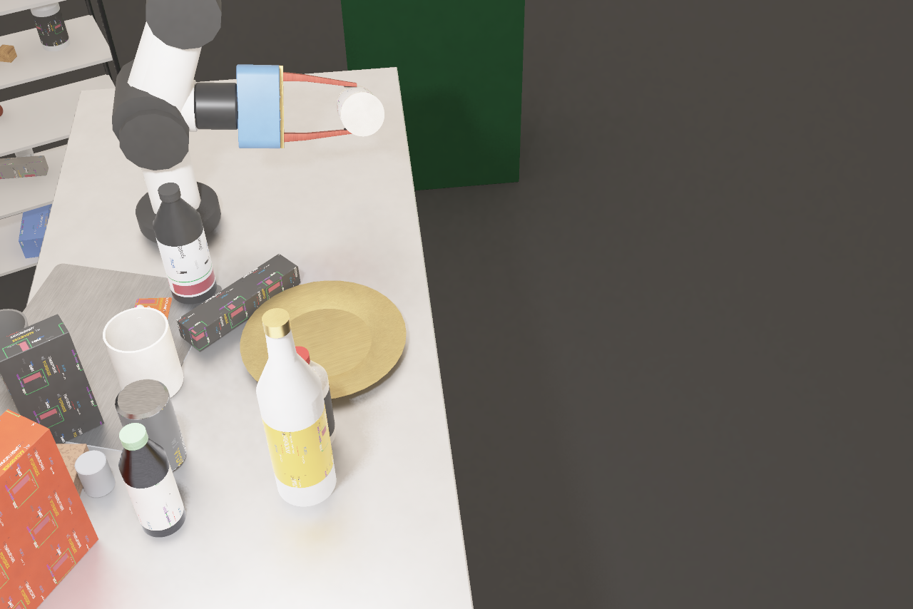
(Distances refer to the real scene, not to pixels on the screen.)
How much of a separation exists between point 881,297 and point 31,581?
231.9cm

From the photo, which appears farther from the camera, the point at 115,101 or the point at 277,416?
the point at 115,101

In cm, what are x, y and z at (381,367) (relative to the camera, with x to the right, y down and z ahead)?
(-10.5, 8.9, 149.1)

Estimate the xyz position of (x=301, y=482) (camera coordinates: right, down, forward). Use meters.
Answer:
(-0.192, 0.220, 1.304)

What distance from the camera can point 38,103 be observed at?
113.49 inches

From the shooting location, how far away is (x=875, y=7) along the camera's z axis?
394.2cm

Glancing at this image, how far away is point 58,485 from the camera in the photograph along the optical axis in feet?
3.95

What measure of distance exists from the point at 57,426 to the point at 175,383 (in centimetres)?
16.3

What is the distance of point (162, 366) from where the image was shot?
1427 millimetres

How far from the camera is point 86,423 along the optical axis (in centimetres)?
141.9

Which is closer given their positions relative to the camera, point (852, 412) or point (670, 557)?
point (670, 557)

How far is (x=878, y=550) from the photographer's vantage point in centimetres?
227.3

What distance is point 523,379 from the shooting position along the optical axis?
8.663 feet

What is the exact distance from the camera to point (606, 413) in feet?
8.39

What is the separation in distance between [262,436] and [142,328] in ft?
0.77

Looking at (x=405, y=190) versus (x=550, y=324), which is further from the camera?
(x=550, y=324)

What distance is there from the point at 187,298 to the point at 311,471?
43.5 cm
